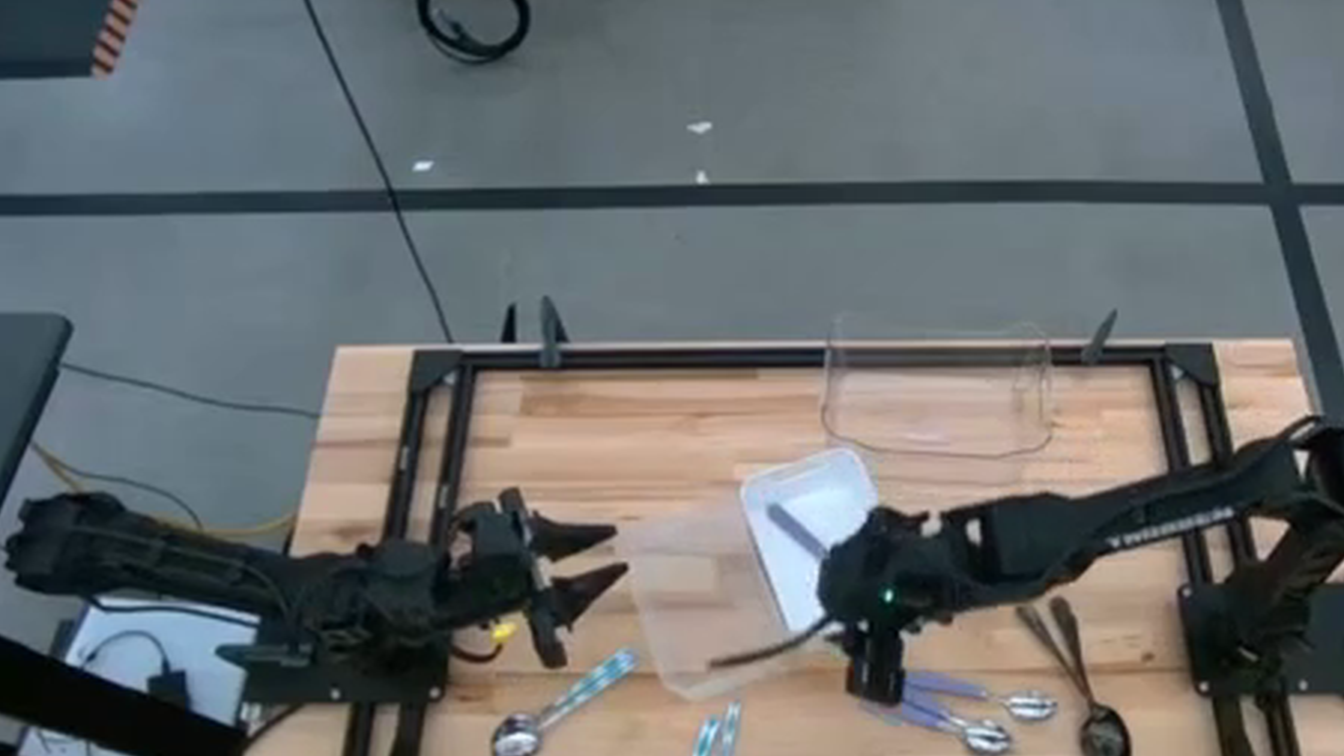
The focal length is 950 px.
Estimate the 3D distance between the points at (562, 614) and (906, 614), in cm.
30.5
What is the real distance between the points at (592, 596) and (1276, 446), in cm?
58.5
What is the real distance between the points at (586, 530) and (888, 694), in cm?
32.3
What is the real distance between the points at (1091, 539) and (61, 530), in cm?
85.8
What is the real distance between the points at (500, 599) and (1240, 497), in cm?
61.7
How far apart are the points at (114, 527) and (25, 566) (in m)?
0.09
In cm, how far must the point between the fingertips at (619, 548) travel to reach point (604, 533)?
2.4
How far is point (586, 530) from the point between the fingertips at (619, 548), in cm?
3.6
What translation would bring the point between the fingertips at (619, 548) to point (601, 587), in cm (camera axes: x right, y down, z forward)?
-1.2, 3.5, -2.2
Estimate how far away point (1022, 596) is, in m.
0.72
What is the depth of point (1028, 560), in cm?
71.2
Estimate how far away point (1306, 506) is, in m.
0.66
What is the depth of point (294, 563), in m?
0.84
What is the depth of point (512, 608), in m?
0.87
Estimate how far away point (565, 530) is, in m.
0.90
